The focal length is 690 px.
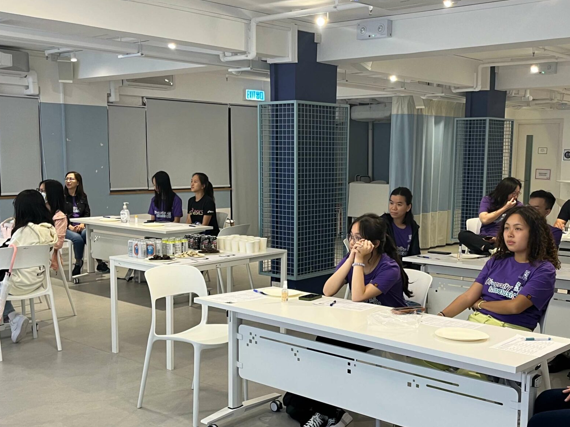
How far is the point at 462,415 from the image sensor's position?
2811 mm

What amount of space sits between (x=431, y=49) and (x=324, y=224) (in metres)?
2.04

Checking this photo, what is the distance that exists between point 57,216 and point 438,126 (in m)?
6.56

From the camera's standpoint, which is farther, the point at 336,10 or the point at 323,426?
the point at 336,10

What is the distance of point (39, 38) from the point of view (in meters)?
6.81

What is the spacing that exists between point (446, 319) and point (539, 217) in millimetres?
723

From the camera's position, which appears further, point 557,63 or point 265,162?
point 557,63

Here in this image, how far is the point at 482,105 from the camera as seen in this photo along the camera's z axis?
9.39 m

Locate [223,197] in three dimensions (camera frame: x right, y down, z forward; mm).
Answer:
(-974, -258, 11190)

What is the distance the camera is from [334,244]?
23.7 ft

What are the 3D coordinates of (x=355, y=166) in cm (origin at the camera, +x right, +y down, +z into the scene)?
(147, -97, 1432)

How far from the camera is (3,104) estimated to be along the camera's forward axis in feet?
29.0

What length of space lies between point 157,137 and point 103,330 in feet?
15.8

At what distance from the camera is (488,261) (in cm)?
365

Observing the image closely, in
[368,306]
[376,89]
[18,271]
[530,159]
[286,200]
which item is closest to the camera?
[368,306]

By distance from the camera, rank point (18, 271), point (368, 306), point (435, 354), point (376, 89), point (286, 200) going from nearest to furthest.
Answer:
point (435, 354), point (368, 306), point (18, 271), point (286, 200), point (376, 89)

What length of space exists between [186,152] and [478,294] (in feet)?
24.9

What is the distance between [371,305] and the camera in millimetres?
3612

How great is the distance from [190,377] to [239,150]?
700cm

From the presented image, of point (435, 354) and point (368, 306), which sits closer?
point (435, 354)

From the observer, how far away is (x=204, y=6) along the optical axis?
6141mm

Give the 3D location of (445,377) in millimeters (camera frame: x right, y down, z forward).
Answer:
(674, 693, 2852)

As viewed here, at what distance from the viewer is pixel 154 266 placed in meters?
4.68
